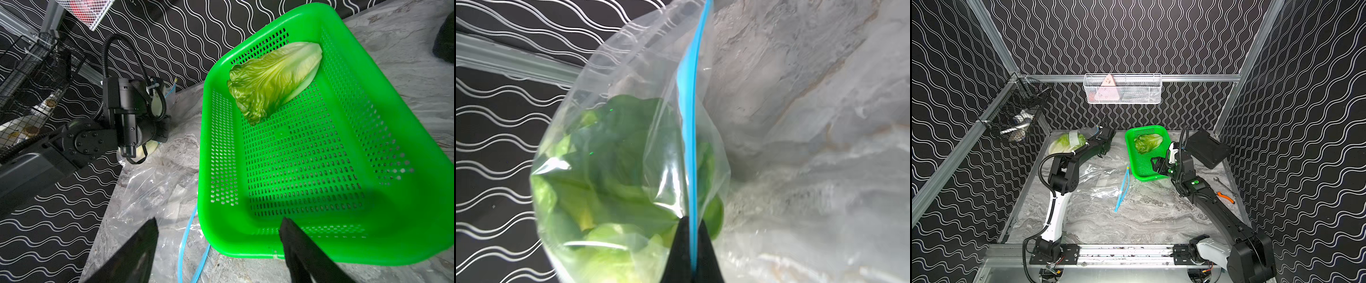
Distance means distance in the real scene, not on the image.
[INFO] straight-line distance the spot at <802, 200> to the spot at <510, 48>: 45 cm
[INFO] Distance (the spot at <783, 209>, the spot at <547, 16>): 37 cm
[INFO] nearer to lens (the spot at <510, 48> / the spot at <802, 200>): the spot at <802, 200>
